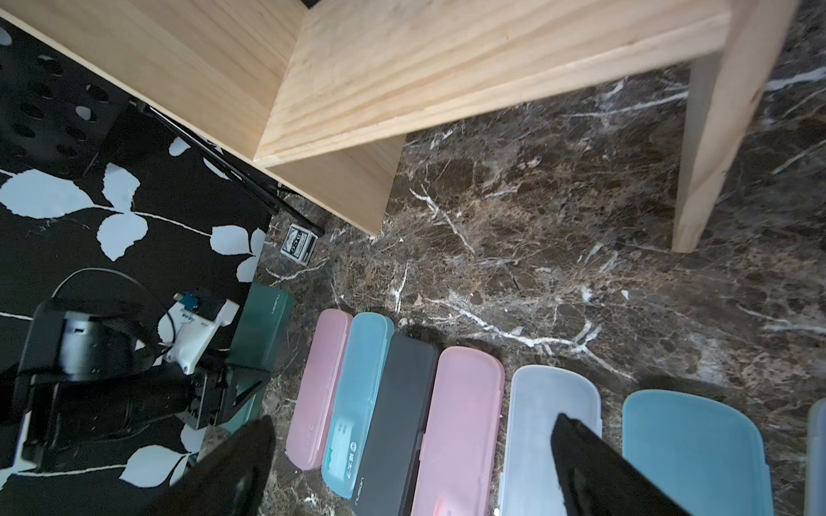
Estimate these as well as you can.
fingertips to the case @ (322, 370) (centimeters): 39.8
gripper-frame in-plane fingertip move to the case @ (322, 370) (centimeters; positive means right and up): -13.8, -25.2
